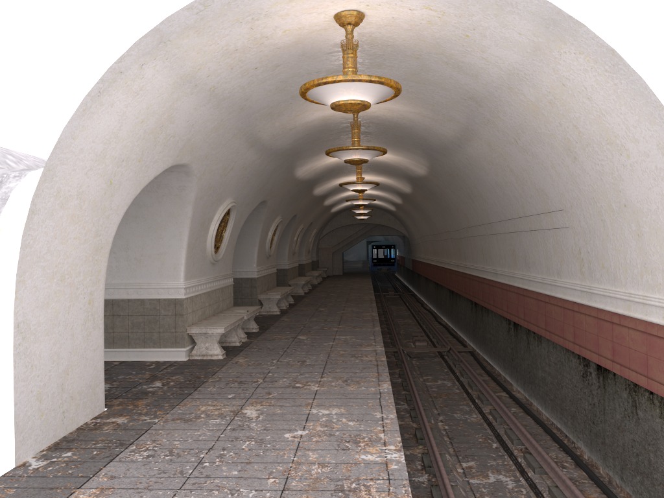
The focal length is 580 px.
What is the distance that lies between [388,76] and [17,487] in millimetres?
6093

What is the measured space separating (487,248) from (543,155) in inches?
224

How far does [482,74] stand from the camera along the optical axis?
6418 millimetres

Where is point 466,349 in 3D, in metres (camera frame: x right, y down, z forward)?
(3.43, 2.57, 14.65)

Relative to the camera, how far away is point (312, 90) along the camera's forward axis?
548cm

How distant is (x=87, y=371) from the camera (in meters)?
5.87

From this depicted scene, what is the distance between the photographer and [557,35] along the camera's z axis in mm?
4753

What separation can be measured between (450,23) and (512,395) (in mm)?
7035

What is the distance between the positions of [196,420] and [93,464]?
129cm

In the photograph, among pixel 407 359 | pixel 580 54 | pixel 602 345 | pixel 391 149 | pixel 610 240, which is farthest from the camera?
pixel 407 359

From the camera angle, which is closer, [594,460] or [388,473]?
[388,473]

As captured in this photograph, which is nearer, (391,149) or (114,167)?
(114,167)

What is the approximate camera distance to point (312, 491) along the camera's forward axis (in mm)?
4102

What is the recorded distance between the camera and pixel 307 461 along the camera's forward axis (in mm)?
4675

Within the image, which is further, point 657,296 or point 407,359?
point 407,359

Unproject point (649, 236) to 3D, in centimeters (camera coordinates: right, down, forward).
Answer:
(299, -12, 541)

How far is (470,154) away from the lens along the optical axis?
9.81m

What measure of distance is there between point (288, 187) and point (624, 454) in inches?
396

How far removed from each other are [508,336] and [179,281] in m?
6.57

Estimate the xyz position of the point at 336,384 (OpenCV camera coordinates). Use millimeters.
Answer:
(53, 1713, 7253)

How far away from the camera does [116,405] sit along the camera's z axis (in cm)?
644

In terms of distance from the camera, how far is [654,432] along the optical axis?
18.8 feet

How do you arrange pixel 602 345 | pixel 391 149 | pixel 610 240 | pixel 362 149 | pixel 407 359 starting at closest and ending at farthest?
pixel 610 240
pixel 602 345
pixel 362 149
pixel 391 149
pixel 407 359
